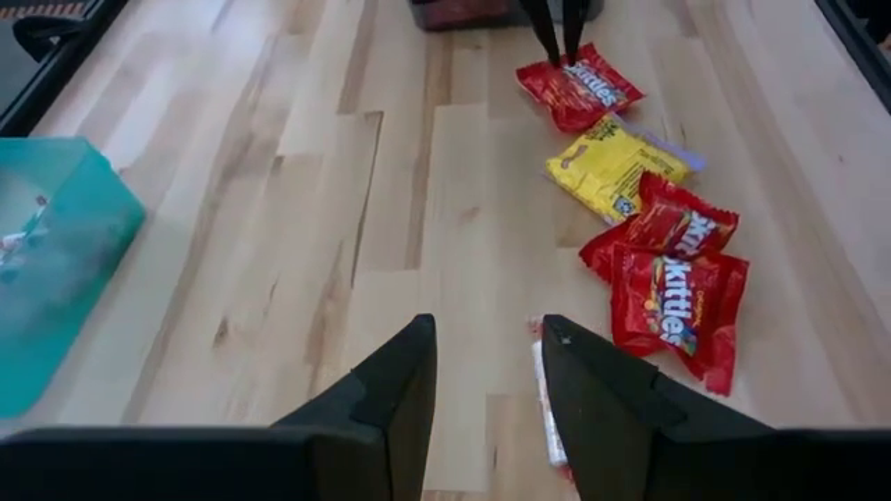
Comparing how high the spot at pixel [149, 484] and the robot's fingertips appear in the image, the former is lower.
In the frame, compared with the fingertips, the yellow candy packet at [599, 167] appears higher.
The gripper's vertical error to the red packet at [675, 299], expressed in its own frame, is 49 mm down.
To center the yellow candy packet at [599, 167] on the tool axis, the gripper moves 88 mm to the right and 8 mm up.
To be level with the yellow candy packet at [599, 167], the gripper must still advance 203 mm.
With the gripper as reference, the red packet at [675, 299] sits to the right.
